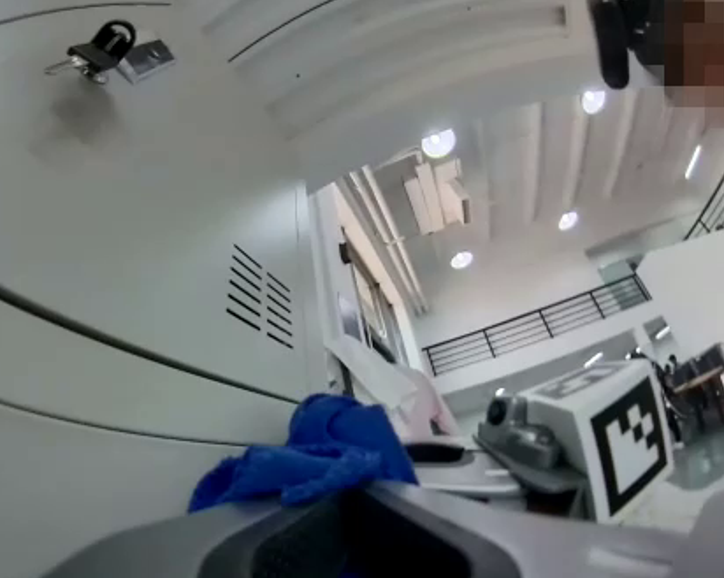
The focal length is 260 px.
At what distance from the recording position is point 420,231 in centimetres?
514.0

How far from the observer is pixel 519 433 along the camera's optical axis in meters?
0.119

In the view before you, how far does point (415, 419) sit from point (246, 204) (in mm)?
838

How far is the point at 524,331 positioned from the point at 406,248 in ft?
10.205

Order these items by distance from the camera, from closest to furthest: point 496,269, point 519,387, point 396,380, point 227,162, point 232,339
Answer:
1. point 232,339
2. point 227,162
3. point 396,380
4. point 519,387
5. point 496,269

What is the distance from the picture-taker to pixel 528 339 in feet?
17.099

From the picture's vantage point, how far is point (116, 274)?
0.279 ft

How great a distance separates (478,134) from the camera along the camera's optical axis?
4147 mm

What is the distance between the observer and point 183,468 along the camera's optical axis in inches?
2.93

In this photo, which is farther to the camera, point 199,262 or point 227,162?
point 227,162

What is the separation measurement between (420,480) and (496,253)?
677.6 centimetres

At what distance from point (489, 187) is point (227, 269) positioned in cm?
567.0

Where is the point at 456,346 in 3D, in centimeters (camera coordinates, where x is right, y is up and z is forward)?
(213.0, -124.8, 573.0)

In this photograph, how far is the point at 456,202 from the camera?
4.482 meters

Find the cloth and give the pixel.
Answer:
(310, 450)

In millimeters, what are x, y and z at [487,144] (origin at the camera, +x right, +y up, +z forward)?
(2135, 2532, 4286)

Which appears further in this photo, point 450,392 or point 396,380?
point 450,392

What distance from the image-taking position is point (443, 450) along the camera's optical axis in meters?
0.144
